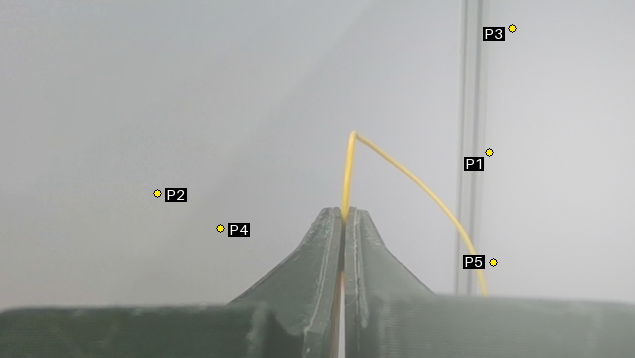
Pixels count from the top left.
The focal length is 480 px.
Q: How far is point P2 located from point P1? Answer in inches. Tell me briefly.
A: Estimated: 18 inches.
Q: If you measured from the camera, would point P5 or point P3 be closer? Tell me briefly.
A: Going with point P3.
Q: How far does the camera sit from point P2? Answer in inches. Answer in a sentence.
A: It's 27 inches away.
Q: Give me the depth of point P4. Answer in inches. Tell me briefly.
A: About 28 inches from the camera.
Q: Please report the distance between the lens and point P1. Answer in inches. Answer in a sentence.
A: I'd estimate 26 inches.
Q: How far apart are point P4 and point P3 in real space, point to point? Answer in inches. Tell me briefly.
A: ~19 inches
